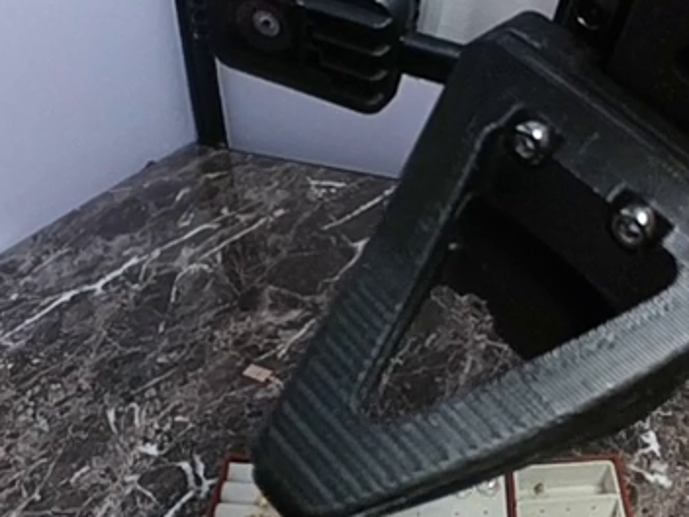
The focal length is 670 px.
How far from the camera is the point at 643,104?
0.10 meters

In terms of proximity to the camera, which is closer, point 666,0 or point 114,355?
point 666,0

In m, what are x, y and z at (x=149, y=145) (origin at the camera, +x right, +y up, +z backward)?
(-0.245, 0.139, -0.812)

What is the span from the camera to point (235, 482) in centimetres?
34.3

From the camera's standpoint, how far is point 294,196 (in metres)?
0.67

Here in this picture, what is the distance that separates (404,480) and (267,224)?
54.6cm

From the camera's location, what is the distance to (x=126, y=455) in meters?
0.39

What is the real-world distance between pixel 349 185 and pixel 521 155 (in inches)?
22.84

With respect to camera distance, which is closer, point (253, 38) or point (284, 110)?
point (253, 38)

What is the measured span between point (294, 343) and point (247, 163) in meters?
0.33

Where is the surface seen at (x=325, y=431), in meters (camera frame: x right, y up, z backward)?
(-0.003, -0.024, -0.093)

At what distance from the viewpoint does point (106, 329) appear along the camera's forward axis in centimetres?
50.1

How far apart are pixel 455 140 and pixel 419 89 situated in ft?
2.03

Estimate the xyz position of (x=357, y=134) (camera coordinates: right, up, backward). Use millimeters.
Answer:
(15, 145, -776)

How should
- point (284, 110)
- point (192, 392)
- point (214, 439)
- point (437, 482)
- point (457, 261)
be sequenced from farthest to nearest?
point (284, 110) > point (192, 392) > point (214, 439) > point (457, 261) > point (437, 482)

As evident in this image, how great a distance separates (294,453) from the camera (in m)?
0.09

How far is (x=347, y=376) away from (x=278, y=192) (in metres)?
0.59

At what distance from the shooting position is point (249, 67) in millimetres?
161

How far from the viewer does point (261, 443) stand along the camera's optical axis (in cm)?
9.4

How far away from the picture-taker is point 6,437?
0.40 metres

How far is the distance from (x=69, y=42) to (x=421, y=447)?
708 mm

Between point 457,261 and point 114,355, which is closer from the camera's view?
point 457,261

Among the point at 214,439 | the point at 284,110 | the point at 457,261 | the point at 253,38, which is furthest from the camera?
the point at 284,110
